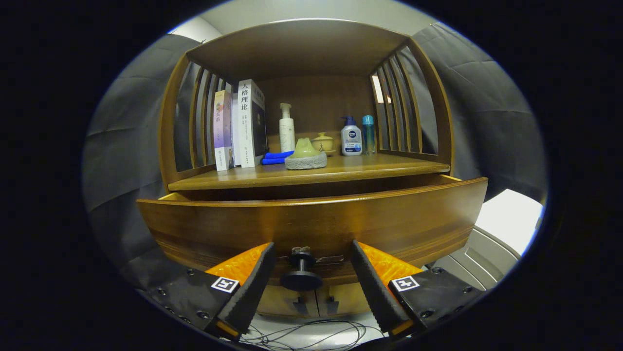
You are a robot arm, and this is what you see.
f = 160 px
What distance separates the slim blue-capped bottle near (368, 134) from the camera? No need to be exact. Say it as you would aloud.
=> four hundred forty-seven millimetres
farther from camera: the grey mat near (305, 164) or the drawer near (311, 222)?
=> the grey mat
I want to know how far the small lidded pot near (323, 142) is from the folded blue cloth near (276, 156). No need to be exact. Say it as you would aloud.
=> one hundred forty-six millimetres
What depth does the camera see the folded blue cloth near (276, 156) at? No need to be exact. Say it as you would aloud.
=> three hundred eighty millimetres
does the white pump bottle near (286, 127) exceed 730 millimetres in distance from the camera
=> no
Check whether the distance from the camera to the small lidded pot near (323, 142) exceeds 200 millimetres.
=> yes
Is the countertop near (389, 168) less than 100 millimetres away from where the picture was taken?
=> no
